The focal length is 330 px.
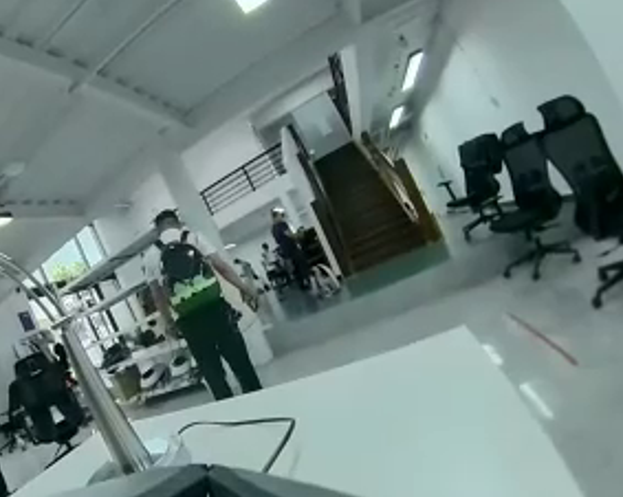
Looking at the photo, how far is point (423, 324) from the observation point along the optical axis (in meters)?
2.707

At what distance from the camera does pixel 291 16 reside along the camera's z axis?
2778mm

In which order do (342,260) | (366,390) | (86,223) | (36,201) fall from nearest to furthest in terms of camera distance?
1. (366,390)
2. (36,201)
3. (86,223)
4. (342,260)

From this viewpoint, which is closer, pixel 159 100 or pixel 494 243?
pixel 159 100

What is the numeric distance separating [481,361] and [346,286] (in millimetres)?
3983

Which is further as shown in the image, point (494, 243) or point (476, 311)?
point (494, 243)

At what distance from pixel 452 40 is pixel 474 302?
3054 millimetres

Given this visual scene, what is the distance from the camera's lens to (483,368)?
0.352 m

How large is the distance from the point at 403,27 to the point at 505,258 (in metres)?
2.755

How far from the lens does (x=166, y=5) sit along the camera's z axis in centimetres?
187.6

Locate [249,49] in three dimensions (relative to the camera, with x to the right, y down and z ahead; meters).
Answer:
(-0.472, -1.869, 2.933)

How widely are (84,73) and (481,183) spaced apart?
13.004 feet

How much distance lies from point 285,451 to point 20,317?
5.383 meters

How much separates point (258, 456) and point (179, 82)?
127.98 inches

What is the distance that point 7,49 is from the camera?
1.278 m

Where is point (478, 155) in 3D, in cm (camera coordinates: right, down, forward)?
(192.6, -107.6, 386.9)

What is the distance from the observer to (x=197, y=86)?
303.5cm

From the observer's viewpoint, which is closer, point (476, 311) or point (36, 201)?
point (476, 311)

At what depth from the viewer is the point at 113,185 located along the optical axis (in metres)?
3.604

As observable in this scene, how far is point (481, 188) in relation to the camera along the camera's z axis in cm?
385.0

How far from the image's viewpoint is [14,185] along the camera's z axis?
2.475 m

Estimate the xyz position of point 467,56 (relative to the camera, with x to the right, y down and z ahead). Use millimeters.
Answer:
(1851, -2171, 3677)

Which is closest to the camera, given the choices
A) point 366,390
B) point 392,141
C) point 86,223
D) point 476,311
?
point 366,390
